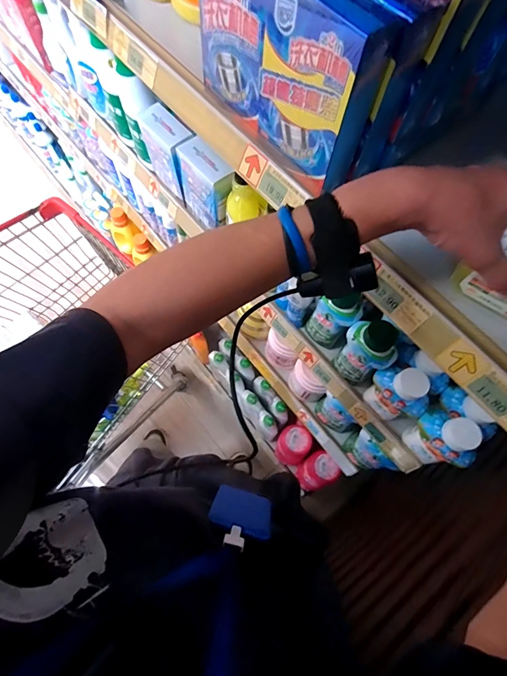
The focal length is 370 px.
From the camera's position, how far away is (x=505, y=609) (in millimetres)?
314

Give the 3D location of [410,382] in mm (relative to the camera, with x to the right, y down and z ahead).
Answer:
(229, 65, 554)

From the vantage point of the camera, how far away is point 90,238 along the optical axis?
0.859 metres

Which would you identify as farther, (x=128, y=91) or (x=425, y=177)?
(x=128, y=91)

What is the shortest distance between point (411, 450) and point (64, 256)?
2.982 feet

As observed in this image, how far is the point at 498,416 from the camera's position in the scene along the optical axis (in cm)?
37.6

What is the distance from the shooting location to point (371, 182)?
288mm

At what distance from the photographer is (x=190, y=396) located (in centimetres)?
143.3

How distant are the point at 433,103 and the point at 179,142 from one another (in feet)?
1.427

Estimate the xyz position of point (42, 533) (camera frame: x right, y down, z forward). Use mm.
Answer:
(-130, 120, 227)

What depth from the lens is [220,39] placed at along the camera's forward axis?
1.312 feet

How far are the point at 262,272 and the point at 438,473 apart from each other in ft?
2.845

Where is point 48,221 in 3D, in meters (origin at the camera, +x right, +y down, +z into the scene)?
(-0.477, -0.271, 0.856)

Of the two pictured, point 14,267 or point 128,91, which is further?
point 14,267

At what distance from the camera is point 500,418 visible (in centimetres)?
37.6

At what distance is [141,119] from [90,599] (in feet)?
2.445

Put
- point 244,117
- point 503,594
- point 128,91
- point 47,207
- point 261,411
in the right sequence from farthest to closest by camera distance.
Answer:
point 261,411, point 47,207, point 128,91, point 244,117, point 503,594

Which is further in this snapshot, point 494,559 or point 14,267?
point 14,267

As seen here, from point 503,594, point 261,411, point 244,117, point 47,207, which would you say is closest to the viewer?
point 503,594

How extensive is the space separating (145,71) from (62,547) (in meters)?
0.590

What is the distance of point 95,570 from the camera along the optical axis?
0.246 metres

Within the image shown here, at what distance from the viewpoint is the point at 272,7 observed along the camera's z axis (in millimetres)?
328

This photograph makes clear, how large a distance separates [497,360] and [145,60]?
580 millimetres
